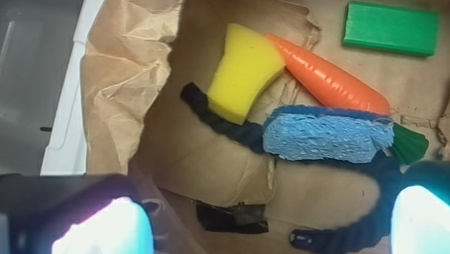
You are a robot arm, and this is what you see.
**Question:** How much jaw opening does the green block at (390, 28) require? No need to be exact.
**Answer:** 31 mm

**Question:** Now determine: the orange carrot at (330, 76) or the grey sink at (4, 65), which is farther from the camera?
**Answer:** The grey sink

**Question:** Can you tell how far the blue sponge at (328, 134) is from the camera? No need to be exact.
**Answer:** 184 mm

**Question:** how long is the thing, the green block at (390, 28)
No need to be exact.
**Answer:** 63 mm

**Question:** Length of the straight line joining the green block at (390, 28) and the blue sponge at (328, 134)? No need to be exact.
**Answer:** 90 mm

